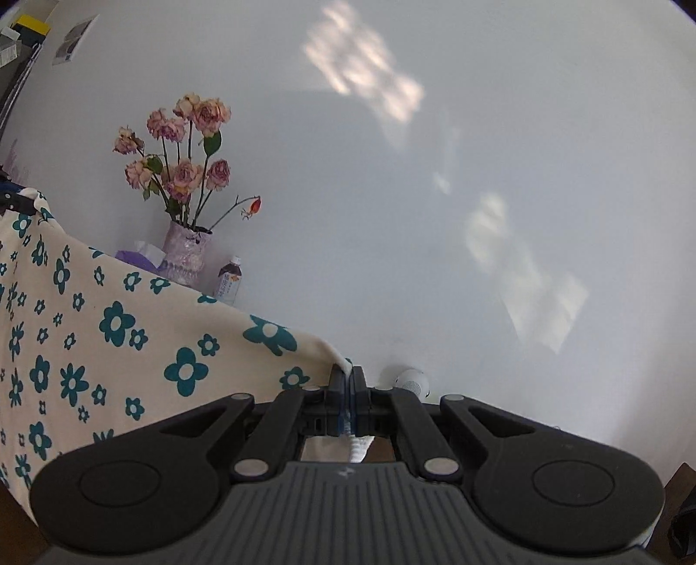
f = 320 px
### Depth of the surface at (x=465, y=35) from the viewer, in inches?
26.7 inches

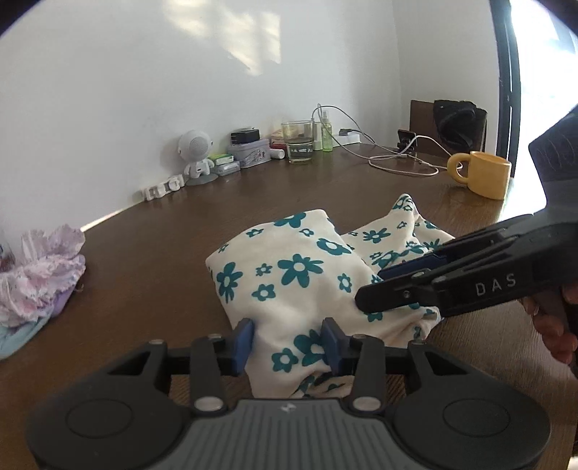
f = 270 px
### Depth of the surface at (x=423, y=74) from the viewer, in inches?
41.8 inches

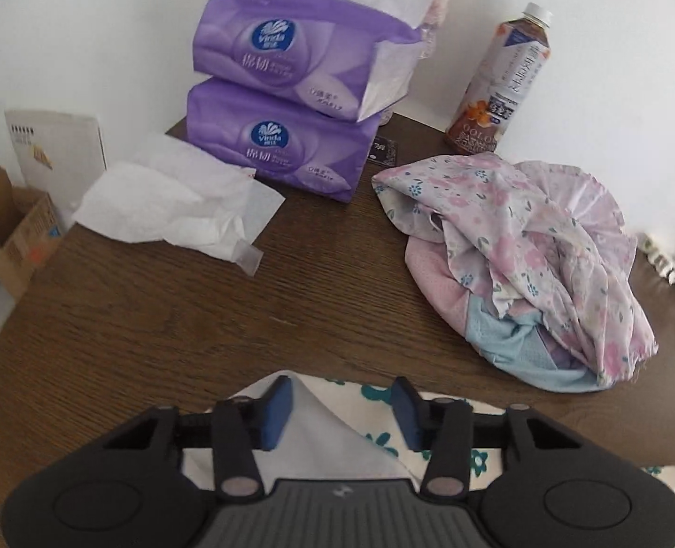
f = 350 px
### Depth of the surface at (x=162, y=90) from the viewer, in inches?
18.2 inches

